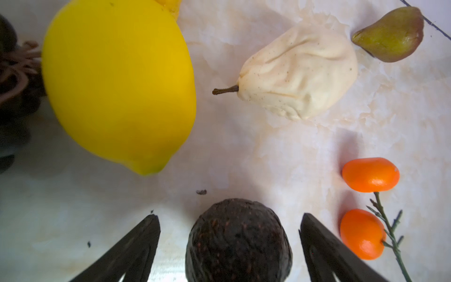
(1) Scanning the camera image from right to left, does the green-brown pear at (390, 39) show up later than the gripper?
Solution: No.
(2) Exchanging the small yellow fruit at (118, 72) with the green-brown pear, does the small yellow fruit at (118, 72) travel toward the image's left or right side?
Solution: Right.
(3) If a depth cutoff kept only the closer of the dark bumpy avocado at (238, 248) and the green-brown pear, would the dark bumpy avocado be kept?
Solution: Yes.
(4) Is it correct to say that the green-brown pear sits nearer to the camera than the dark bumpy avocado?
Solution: No.
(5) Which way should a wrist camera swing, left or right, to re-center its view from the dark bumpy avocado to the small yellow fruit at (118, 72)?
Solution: Left.
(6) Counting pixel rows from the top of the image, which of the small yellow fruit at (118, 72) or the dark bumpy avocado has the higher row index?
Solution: The dark bumpy avocado.
